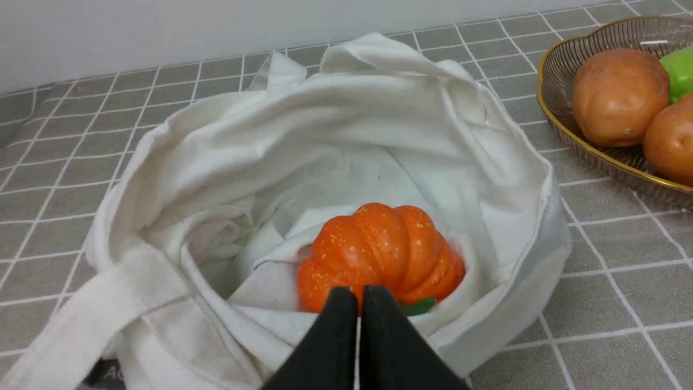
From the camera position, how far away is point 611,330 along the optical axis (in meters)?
0.252

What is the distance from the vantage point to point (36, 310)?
318mm

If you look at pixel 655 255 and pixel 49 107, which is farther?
pixel 49 107

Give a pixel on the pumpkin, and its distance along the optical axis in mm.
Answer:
(379, 249), 210 mm

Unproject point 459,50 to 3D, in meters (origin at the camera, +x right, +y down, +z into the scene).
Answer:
(0.115, -0.157, 0.511)

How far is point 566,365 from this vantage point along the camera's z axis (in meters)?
0.239

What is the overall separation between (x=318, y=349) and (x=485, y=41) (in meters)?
0.497

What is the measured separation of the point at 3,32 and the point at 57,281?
346 millimetres

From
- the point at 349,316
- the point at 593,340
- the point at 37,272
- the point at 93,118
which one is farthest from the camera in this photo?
the point at 93,118

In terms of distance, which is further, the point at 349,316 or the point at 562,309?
the point at 562,309

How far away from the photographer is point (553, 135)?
381 millimetres

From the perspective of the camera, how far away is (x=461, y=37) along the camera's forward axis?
533 millimetres

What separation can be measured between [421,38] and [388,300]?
48.5 centimetres

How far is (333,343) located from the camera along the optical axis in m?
0.087

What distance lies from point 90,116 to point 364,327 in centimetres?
49.7

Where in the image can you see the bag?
[346, 130]

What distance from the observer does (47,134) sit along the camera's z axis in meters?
0.483

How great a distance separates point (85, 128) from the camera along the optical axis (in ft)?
1.593

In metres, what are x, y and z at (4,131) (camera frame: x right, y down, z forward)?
(-0.347, -0.070, 0.494)
